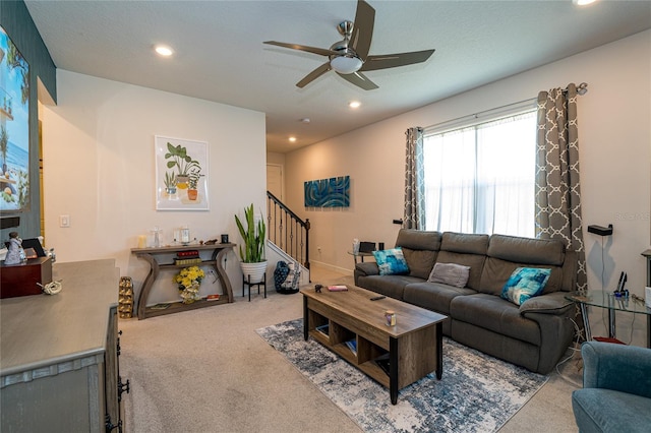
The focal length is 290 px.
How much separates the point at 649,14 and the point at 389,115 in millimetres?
2893

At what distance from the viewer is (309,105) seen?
4.25 meters

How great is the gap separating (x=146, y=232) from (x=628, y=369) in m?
4.44

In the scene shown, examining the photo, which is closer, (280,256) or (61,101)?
(61,101)

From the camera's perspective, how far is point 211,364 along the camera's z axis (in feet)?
8.09

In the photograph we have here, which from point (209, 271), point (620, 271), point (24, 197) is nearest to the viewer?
point (24, 197)

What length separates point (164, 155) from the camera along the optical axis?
12.6 ft

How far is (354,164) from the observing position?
5582 millimetres

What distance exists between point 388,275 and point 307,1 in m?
3.00

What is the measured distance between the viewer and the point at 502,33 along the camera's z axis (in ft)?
8.27

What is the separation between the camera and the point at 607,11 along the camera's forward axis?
7.38 feet

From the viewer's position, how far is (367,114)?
15.4 ft

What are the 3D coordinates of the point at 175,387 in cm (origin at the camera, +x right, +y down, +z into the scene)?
(-110, 126, 215)

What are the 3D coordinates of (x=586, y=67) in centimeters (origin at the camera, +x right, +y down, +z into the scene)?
(252, -144, 283)

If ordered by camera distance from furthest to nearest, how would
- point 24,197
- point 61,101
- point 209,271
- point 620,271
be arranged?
point 209,271, point 61,101, point 620,271, point 24,197

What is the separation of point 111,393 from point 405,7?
2953mm

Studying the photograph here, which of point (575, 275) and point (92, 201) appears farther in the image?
point (92, 201)

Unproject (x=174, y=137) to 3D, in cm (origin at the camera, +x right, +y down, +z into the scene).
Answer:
(-201, -105, 390)

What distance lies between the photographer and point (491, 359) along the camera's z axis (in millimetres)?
2539

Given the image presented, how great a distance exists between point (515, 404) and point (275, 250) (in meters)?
3.57

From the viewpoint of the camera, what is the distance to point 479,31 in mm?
2486

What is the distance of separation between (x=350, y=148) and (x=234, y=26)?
11.4 feet

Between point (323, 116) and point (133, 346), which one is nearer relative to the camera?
point (133, 346)
